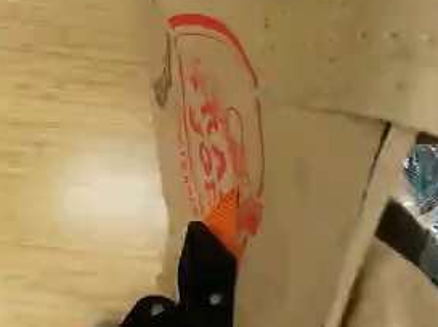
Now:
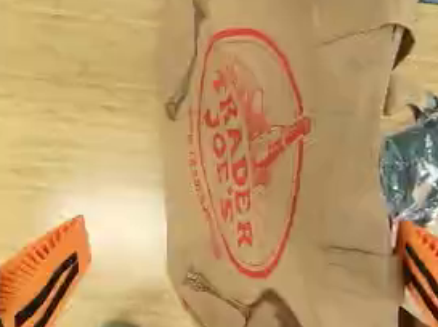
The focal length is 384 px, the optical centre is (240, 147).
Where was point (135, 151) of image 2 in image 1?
[125, 134]
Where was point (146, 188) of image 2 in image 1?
[139, 177]
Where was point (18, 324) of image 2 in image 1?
moved
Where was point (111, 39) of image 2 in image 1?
[93, 0]
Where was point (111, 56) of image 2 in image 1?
[94, 22]
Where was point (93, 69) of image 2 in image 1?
[73, 37]
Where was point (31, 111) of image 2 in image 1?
[3, 87]
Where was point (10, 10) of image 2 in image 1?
out of view
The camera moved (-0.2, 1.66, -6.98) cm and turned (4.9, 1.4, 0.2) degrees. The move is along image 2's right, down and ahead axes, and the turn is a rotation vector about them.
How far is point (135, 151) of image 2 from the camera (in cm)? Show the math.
In image 1: (125, 134)
Lens distortion: small
Corrected for the turn = (125, 134) rotated by (-4.9, -1.4, -0.2) degrees = (115, 167)
Disparity in x = 115 − 135 = -20 px
Pixels from centre = 115 − 240 = -125 px
Depth = (focal length × move right − pixels from centre × move ahead) / disparity = (384 × (-0.2) − (-125) × (-6.98)) / (-20) = (-76.8 − 872.5) / (-20) = -949.3 / (-20) = 47.5 cm
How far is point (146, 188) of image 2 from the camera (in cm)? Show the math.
In image 1: (139, 177)
Lens distortion: small
Corrected for the turn = (139, 177) rotated by (-4.9, -1.4, -0.2) degrees = (128, 211)
Disparity in y = 211 − 188 = 23 px
Pixels from centre = 211 − 147 = 64 px
Depth = (focal length × move down − pixels from centre × move ahead) / disparity = (384 × 1.66 − 64 × (-6.98)) / 23 = (637.44 − (-446.72)) / 23 = 1084.16 / 23 = 47.1 cm
